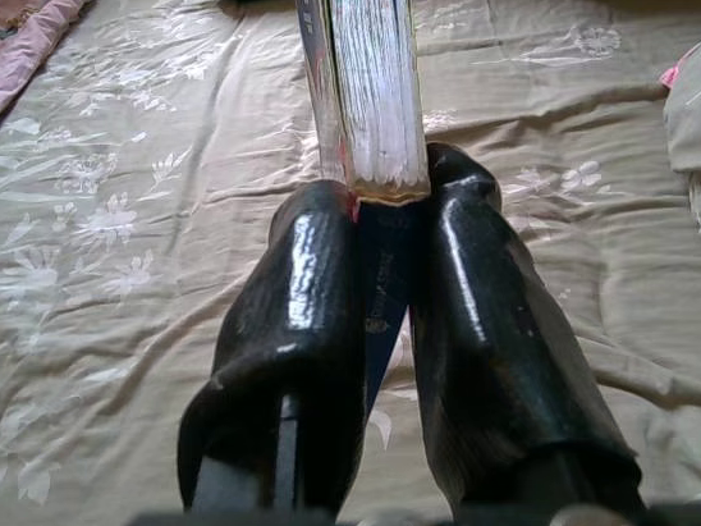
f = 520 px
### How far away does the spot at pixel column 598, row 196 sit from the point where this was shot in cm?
Roughly 51.8cm from the viewpoint.

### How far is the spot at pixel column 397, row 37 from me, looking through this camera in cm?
Roughly 8.3cm from the viewpoint.

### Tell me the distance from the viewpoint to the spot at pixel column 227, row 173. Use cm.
Depth: 63.9cm.

